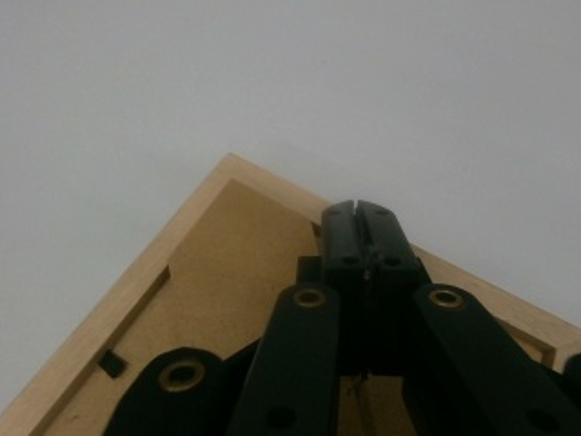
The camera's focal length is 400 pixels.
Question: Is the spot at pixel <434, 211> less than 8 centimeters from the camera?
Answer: No.

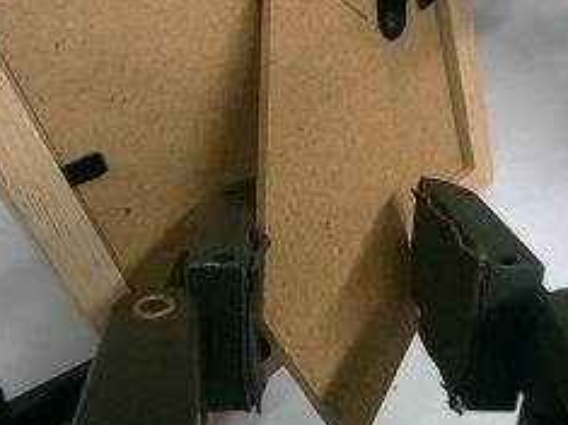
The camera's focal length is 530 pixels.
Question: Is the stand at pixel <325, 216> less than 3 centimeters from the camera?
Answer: No.

